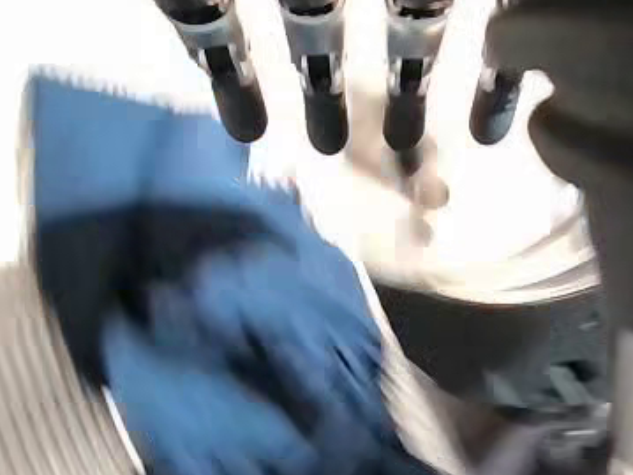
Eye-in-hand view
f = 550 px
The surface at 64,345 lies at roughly 187 mm from the camera.
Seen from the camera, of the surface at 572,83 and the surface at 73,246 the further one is the surface at 73,246.
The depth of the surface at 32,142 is 205 mm.
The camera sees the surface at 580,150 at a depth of 62 mm.
